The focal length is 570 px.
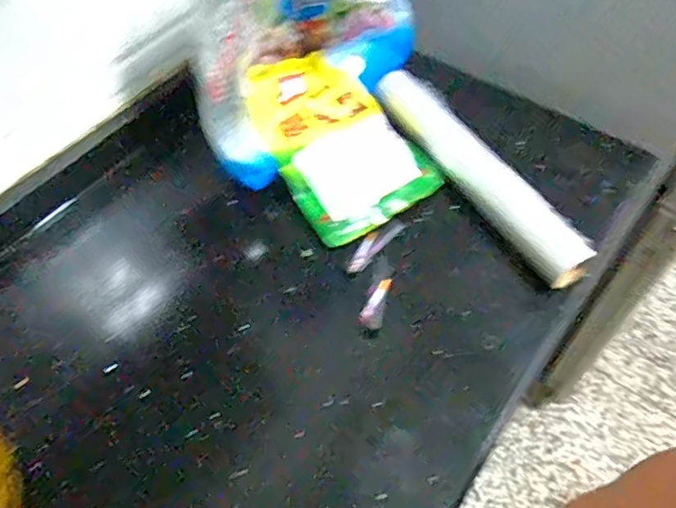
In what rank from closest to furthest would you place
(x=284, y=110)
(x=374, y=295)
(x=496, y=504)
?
(x=374, y=295) → (x=284, y=110) → (x=496, y=504)

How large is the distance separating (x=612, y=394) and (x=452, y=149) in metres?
0.96

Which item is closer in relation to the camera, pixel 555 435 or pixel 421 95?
pixel 421 95

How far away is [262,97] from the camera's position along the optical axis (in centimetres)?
57.5

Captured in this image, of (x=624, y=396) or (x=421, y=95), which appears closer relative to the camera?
(x=421, y=95)

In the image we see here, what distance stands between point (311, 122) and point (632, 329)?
113.4 cm

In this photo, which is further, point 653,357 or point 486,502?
point 653,357

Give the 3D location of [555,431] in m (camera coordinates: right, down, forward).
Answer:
(0.475, 0.387, 1.240)

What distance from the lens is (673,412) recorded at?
126.5 centimetres

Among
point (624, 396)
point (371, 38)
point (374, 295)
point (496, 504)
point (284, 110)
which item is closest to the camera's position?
point (374, 295)

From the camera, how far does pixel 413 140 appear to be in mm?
617

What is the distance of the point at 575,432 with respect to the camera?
1242mm

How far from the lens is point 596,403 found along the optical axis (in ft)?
4.20

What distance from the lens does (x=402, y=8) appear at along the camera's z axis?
632 mm

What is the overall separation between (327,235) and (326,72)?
0.19m

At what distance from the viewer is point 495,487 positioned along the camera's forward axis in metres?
1.17

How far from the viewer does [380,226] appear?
1.824 feet

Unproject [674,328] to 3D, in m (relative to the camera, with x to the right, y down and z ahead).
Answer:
(0.823, 0.182, 1.395)

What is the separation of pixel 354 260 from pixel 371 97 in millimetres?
201

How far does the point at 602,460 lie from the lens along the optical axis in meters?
1.21

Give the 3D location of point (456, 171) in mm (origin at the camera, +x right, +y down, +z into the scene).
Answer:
(121, -84, 580)

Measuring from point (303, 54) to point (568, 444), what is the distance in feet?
3.36

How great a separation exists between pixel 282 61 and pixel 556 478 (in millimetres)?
1024
